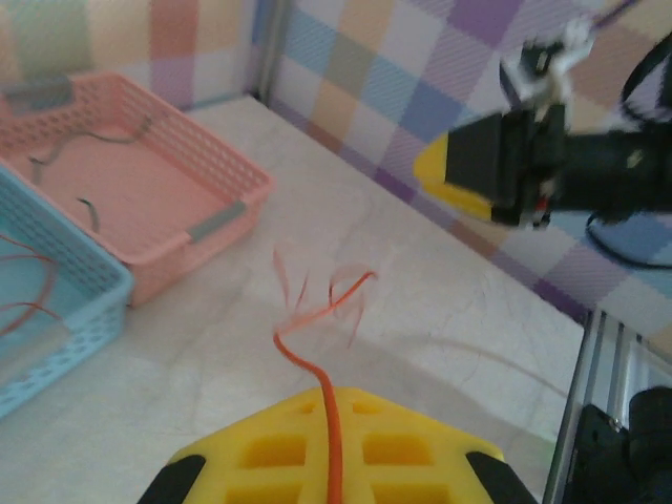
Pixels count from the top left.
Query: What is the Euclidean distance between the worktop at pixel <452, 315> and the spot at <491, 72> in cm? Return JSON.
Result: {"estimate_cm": 36.2}
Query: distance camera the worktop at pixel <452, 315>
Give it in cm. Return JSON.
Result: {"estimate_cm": 54.9}
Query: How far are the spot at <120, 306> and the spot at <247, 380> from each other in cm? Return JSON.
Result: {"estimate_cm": 13.6}
